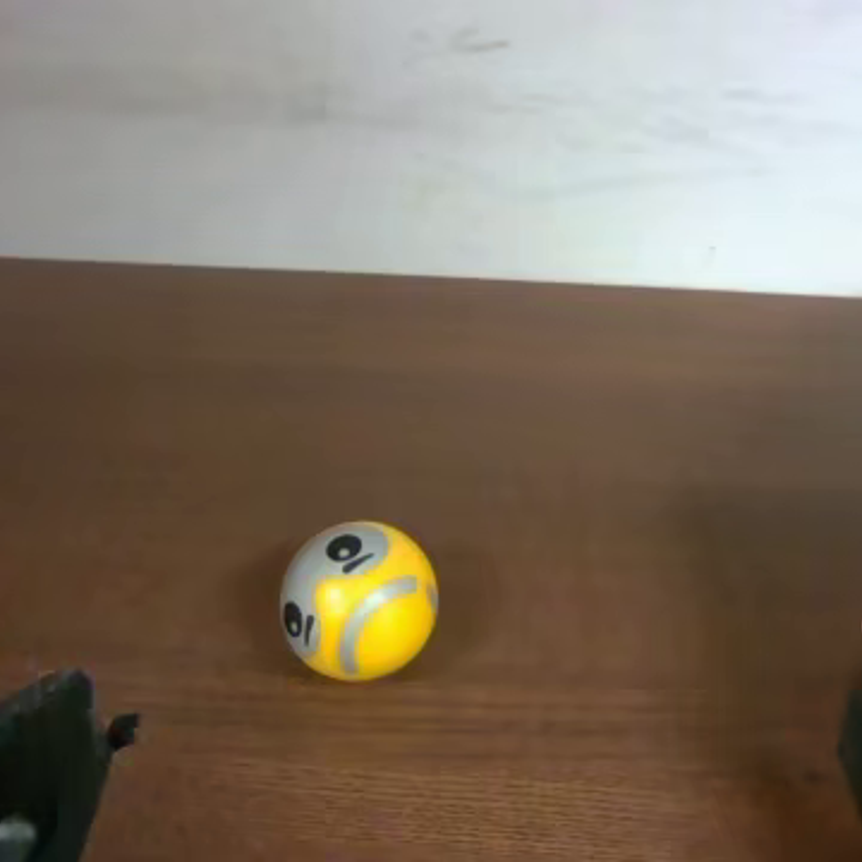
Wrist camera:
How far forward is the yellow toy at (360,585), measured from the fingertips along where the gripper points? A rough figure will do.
Approx. 15 cm.
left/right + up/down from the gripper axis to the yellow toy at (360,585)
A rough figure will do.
Move the gripper 4 cm left and 10 cm down.
